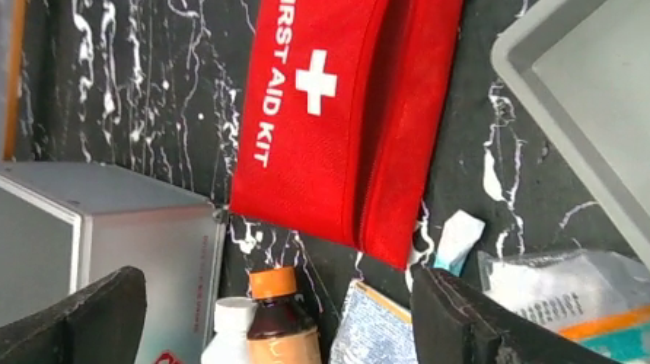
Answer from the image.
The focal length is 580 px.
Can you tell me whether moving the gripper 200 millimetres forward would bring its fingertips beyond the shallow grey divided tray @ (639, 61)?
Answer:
Yes.
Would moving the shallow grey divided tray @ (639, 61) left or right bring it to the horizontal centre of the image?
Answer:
Left.
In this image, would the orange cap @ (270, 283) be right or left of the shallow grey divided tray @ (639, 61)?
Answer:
Left.
